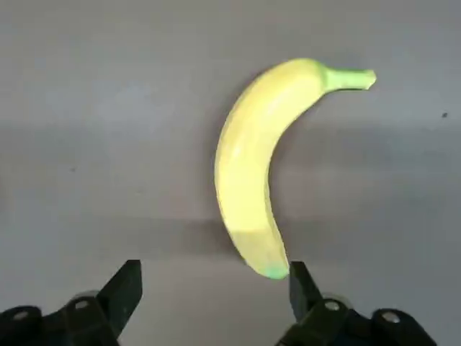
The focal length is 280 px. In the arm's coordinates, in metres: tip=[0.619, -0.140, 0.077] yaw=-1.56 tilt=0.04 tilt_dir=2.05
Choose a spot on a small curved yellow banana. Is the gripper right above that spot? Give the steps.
Small curved yellow banana: at (287, 89)
Spot straight below the gripper: (224, 233)
Error right in the image: about 0.042 m
Error up in the image: about 0.104 m
Image right, in the arm's axes = (cos(yaw), sin(yaw)) = (cos(-1.56), sin(-1.56)) = (0.011, -1.000)
Image up, in the arm's axes = (-sin(yaw), cos(yaw)) = (1.000, 0.011)
Move = error right * image right + error up * image up = 0.042 * (0.011, -1.000) + 0.104 * (1.000, 0.011) = (0.104, -0.041) m
New position = tip + move = (0.619, -0.140) + (0.104, -0.041) = (0.723, -0.181) m
Distance to move = sqrt(0.104^2 + (-0.041)^2) = 0.112 m
Lined up (within 0.02 m)? 0.112 >= 0.02, so no
